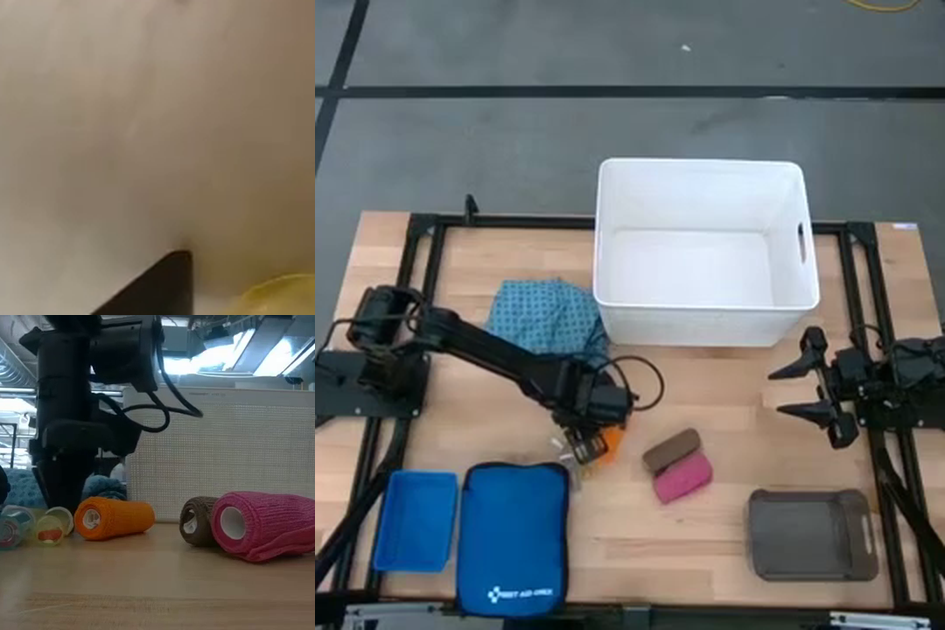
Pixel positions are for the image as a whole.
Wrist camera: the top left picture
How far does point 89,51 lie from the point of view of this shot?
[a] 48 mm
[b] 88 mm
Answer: [b]
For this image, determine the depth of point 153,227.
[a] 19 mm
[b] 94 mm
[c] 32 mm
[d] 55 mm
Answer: [b]
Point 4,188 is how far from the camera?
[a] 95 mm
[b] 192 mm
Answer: [a]
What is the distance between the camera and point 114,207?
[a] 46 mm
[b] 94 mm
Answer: [b]
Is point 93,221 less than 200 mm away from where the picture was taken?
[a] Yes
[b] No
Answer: [a]
